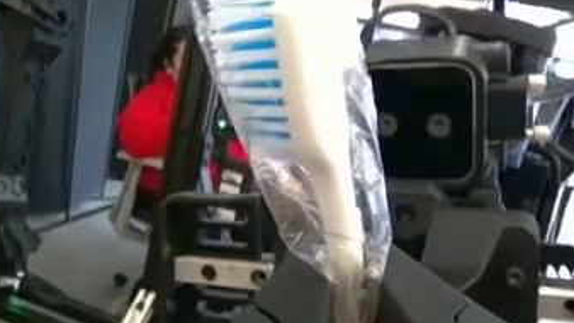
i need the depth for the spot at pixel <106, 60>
343.9 cm.
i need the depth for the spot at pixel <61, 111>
318.3 cm.
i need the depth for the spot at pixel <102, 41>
338.1 cm.
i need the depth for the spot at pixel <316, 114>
8.7 cm.
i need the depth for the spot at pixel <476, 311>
7.2 cm.
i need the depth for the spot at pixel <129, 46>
363.7 cm.
